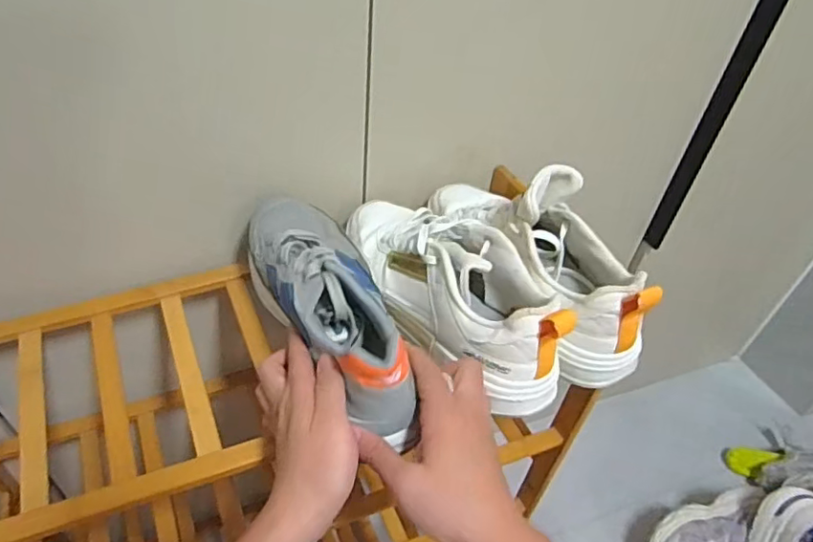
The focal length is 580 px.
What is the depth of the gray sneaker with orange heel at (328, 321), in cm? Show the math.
Endpoints: (251, 216), (416, 436)
Real size ≈ 23.9 cm
Size in the image = √((416 − 251)² + (436 − 216)²) = 275 px
Depth = focal length × real size / size in the image = 580 × 23.9 / 275 = 50.4 cm
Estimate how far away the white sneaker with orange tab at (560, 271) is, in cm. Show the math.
Endpoints: (460, 184), (618, 383)
Real size ≈ 24.3 cm
Size in the image = √((618 − 460)² + (383 − 184)²) = 254 px
Depth = focal length × real size / size in the image = 580 × 24.3 / 254 = 55.5 cm
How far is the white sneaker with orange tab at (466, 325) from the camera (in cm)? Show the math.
Endpoints: (362, 204), (556, 398)
Real size ≈ 25.6 cm
Size in the image = √((556 − 362)² + (398 − 204)²) = 274 px
Depth = focal length × real size / size in the image = 580 × 25.6 / 274 = 54.2 cm
